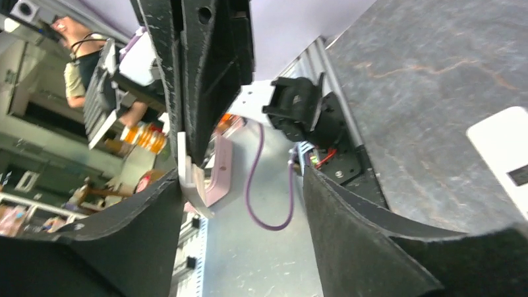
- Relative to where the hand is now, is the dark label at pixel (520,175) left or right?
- Looks like right.
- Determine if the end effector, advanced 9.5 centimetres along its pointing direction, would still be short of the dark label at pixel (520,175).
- no
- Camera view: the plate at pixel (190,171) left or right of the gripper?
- My answer: left.
